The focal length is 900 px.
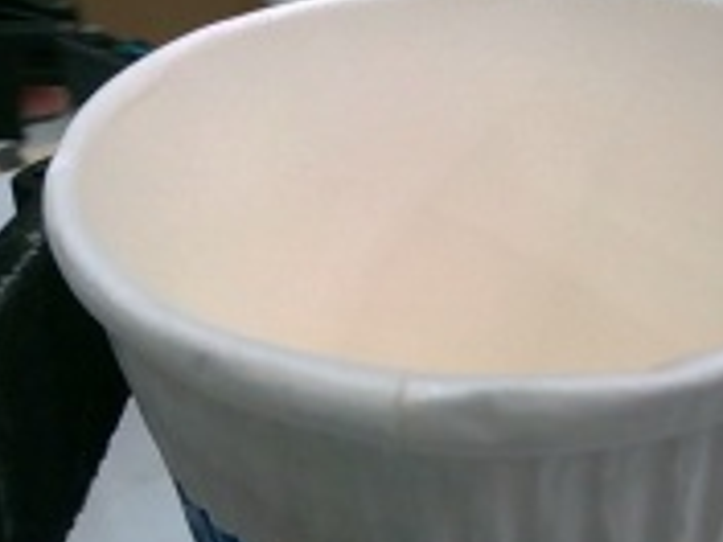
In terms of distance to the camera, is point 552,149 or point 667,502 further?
point 552,149

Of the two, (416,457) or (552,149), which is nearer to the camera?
(416,457)

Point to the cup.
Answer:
(511, 367)

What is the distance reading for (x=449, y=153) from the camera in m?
0.10

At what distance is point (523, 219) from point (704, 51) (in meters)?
0.03

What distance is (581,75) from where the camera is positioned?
99mm

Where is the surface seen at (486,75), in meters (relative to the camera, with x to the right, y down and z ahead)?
(0.014, -0.022, 0.101)

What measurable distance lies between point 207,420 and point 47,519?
0.03 metres

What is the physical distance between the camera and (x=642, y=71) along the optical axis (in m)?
0.10

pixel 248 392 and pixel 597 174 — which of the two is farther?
pixel 597 174

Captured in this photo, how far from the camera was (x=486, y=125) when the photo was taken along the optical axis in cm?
10.2

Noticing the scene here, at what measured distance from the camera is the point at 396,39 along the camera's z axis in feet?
0.33

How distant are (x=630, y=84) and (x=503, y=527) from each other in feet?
0.19

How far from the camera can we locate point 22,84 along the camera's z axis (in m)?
0.30

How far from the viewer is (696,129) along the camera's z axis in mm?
95

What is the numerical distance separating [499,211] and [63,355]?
0.05m

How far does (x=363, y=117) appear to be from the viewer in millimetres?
100

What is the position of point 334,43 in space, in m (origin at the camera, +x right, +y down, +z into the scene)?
(-0.003, -0.025, 0.098)
